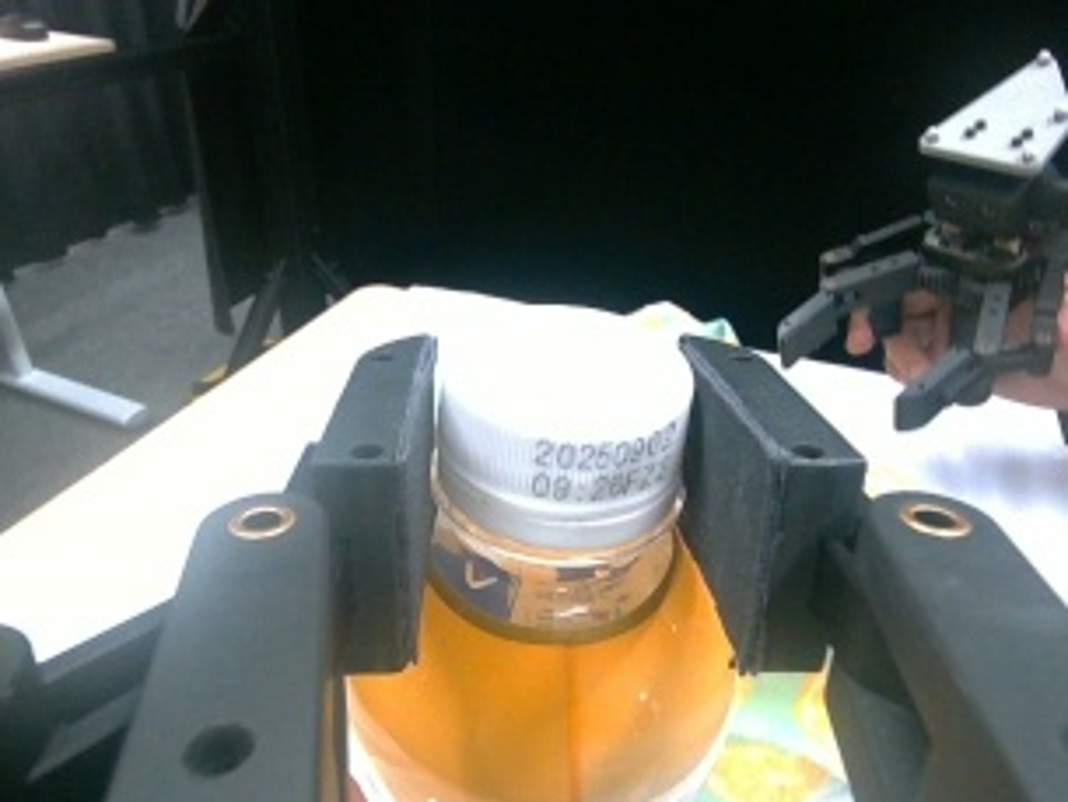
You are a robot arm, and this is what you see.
What gripper opening do I need for the white cap, in millimetres? Reply in plain English.
Somewhere near 31 millimetres.
Estimate the camera's range to the white cap. Use millimetres. Reply in plain English.
Approximately 96 millimetres.
